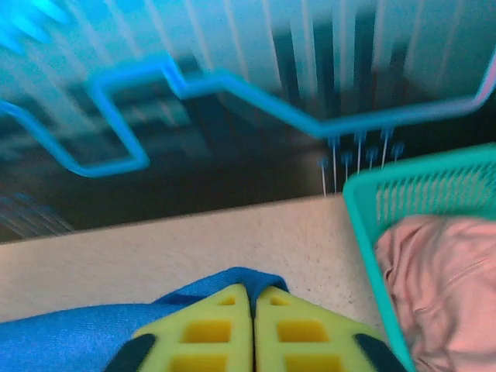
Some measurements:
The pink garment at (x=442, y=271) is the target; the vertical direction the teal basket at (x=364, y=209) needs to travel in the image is down.
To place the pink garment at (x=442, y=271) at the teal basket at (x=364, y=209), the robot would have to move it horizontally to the left in the image.
